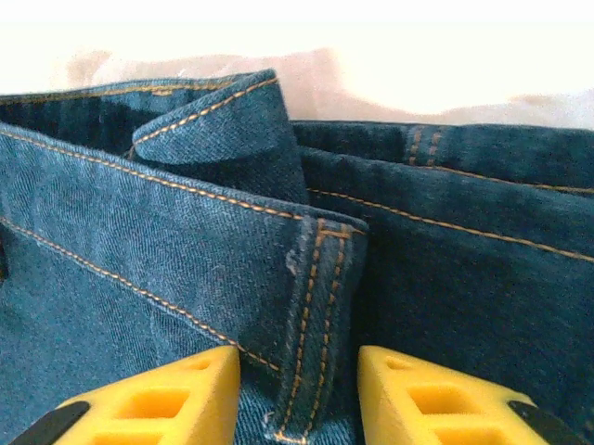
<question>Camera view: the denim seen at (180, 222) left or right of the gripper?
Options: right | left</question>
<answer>left</answer>
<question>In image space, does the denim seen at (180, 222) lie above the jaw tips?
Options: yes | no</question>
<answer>yes</answer>
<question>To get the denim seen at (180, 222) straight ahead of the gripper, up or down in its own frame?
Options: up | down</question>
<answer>up</answer>
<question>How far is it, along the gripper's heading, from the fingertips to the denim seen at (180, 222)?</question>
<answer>15 millimetres</answer>
